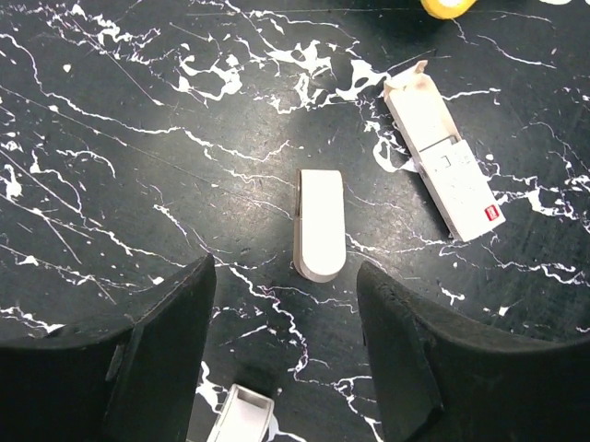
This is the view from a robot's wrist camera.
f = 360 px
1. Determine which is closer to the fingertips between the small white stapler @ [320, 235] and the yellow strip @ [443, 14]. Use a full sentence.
Of the small white stapler @ [320, 235] and the yellow strip @ [443, 14], the fingers are closer to the small white stapler.
